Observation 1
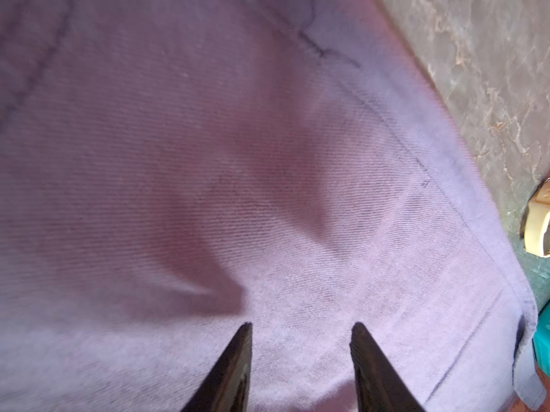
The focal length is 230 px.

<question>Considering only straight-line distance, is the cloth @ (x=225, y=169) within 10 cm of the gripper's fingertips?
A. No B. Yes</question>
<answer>B</answer>
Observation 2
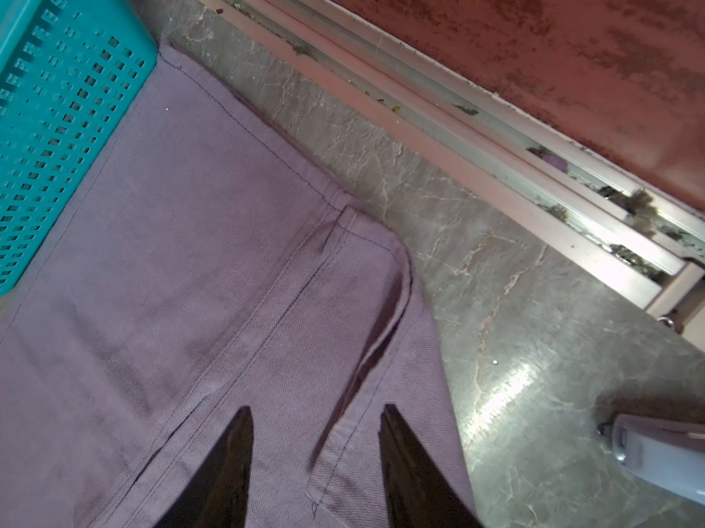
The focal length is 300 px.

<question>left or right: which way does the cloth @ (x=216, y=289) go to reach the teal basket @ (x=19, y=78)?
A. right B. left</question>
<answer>B</answer>
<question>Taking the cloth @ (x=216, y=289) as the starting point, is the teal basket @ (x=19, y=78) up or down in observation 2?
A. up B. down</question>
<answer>A</answer>
